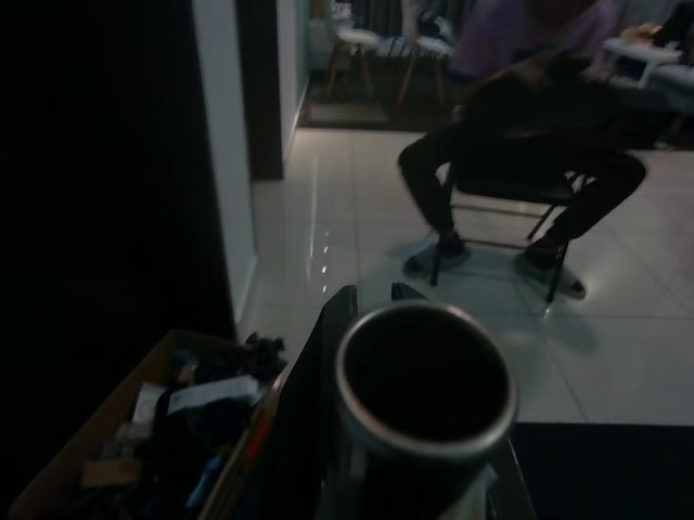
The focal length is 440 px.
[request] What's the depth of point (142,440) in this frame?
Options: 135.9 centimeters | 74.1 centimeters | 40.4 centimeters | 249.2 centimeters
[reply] 74.1 centimeters
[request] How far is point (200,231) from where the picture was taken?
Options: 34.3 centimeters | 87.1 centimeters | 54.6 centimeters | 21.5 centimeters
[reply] 87.1 centimeters
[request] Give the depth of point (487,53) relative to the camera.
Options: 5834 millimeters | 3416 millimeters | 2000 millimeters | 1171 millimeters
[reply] 1171 millimeters
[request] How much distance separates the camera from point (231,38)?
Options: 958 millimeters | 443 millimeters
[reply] 958 millimeters
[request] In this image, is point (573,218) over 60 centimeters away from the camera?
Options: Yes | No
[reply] Yes
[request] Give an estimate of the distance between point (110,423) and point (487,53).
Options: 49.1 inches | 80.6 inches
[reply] 49.1 inches
